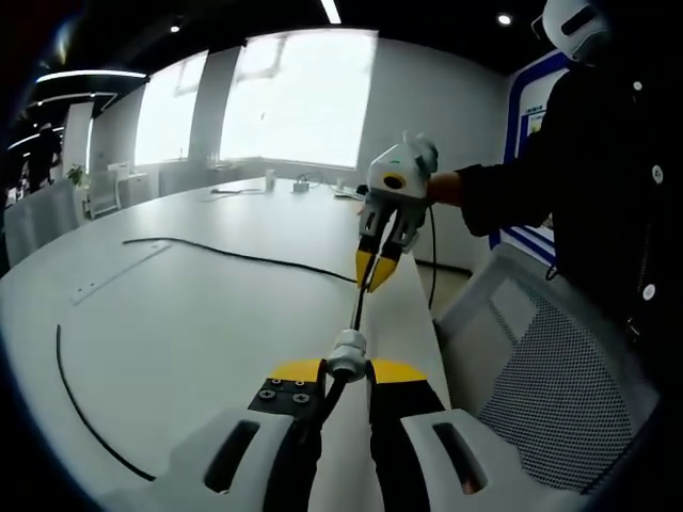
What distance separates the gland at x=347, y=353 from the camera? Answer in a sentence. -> Seen from the camera, the gland at x=347, y=353 lies at a depth of 11.2cm.
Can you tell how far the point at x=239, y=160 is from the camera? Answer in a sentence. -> In this image, the depth of the point at x=239, y=160 is roughly 241.3cm.
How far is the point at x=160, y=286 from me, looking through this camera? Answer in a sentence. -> From the viewpoint of this photo, the point at x=160, y=286 is 28.5cm away.
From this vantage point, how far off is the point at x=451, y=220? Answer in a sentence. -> In this image, the depth of the point at x=451, y=220 is roughly 226.9cm.
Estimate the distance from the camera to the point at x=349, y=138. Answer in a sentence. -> The point at x=349, y=138 is at a depth of 220.0cm.
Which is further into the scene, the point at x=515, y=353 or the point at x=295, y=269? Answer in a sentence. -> Out of the point at x=515, y=353 and the point at x=295, y=269, the one further from the camera is the point at x=295, y=269.
